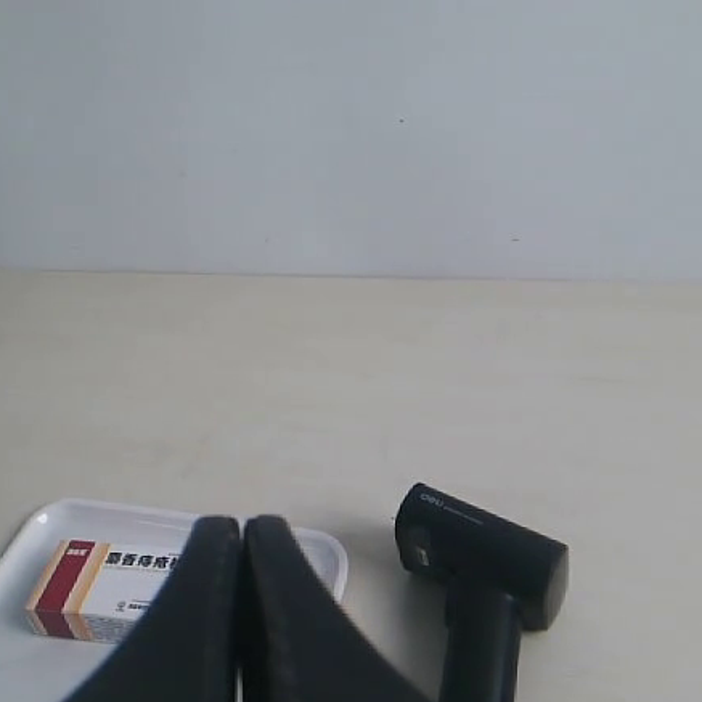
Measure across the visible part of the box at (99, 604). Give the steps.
True span ≈ 6.3 cm
Edges: (95, 641), (107, 544)
Span in pixels = √((107 - 95)² + (641 - 544)²) = 98 px
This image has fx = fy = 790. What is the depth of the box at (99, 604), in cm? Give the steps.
Depth = focal length × true span / span in pixels = 790 × 6.3 / 98 = 50.8 cm
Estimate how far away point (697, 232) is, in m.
0.663
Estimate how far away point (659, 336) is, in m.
0.653
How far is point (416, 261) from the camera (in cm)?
77.9
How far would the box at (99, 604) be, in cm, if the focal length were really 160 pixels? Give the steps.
Depth = focal length × true span / span in pixels = 160 × 6.3 / 98 = 10.3 cm
